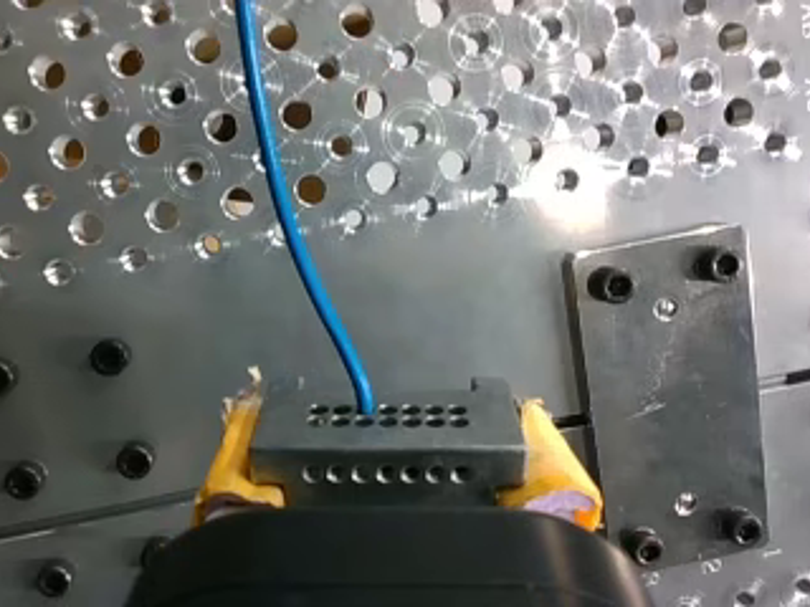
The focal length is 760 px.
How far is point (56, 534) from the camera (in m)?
0.22
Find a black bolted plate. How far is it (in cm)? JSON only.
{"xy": [661, 380], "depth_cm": 22.1}
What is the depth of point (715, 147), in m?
0.21
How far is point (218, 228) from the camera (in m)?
0.21
